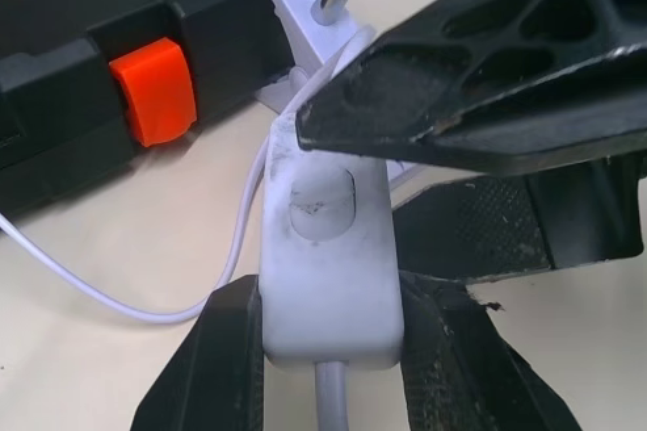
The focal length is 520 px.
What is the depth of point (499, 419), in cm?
6.0
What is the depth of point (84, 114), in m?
0.20
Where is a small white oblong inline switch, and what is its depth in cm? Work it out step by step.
Location: (322, 201)
Opposite edges: (290, 203), (354, 203)
Span in pixels = 354 - 290 = 64 px
Physical span ~ 1.1 cm
Depth = focal length * physical span / span in pixels = 520 * 1.1 / 64 = 8.9 cm
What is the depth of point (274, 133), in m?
0.10
